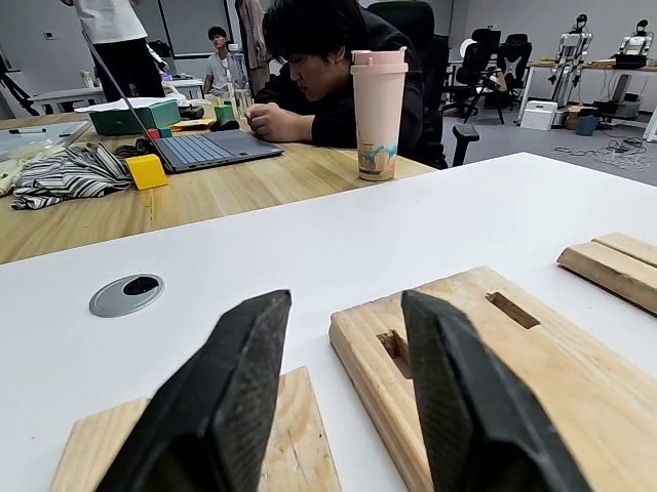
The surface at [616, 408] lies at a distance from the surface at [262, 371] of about 17.7 cm.
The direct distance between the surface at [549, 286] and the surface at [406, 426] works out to 21.0 cm.
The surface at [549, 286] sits 27.6 cm from the camera.
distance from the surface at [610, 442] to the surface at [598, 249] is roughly 20.7 cm
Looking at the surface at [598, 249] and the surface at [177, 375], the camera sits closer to the surface at [177, 375].
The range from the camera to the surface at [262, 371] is 7.2 cm.
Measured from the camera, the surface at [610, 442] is 13.5 cm away.
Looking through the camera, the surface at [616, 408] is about 14.9 cm away.
